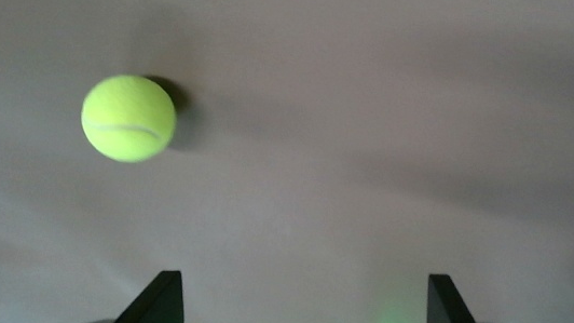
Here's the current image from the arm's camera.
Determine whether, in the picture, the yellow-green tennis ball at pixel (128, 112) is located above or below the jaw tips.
Above
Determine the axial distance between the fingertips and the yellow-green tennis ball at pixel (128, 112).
4 in
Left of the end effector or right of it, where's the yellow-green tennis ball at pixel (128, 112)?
Left
